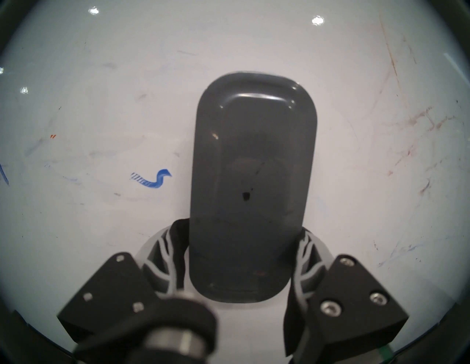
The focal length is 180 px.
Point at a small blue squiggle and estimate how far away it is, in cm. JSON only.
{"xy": [153, 181], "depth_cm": 10.2}
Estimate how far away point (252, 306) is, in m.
0.128
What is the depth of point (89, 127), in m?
0.092
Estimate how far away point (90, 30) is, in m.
0.079
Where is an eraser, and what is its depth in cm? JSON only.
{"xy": [251, 182], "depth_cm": 9.2}
